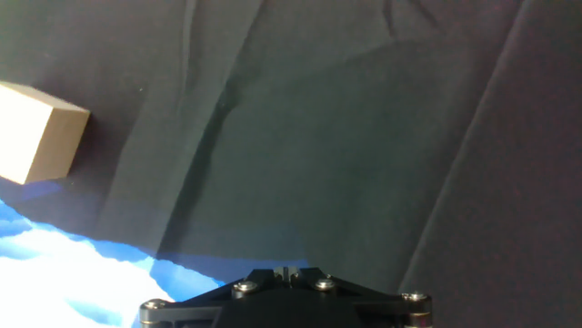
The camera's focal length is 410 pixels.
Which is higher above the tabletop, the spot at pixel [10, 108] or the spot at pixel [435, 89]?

spot at pixel [10, 108]

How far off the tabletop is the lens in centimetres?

36.1

